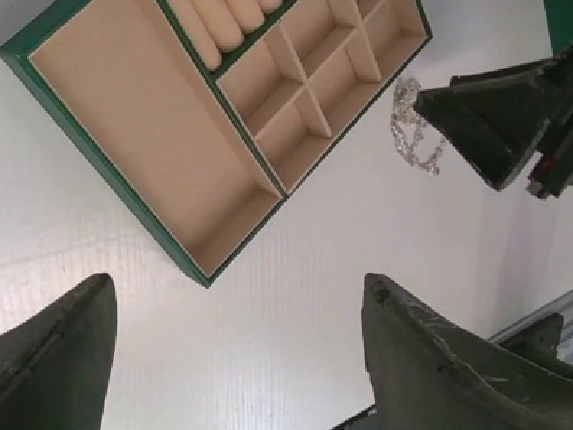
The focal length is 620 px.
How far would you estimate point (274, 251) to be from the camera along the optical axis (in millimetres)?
391

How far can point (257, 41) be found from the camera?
1.011ft

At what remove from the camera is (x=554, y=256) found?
0.68m

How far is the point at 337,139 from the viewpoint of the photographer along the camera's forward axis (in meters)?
0.37

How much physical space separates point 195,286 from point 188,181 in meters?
0.07

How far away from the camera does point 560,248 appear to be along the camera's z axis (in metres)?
0.68

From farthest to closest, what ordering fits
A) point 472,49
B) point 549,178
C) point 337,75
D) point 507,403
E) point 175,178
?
point 472,49
point 337,75
point 549,178
point 175,178
point 507,403

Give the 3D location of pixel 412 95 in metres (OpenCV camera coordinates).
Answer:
(0.086, -0.083, 0.436)

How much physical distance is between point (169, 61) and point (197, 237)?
0.10 meters

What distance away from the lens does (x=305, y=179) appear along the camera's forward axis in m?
0.36

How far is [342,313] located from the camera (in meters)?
0.46

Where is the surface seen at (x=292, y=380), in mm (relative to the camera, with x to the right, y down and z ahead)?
(3, 116, 439)

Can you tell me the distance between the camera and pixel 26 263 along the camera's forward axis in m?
0.28

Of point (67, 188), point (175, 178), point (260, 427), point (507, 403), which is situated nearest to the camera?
point (507, 403)

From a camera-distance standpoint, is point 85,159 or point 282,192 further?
point 282,192

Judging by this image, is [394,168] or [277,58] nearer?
[277,58]

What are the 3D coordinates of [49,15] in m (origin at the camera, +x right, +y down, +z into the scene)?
(-0.099, -0.083, 0.250)

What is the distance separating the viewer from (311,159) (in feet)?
1.18

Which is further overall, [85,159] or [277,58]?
[277,58]

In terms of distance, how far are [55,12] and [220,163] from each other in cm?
12.0

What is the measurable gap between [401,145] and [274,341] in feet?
0.54

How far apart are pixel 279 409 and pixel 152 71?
258mm

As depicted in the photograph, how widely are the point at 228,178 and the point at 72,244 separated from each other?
9.3cm
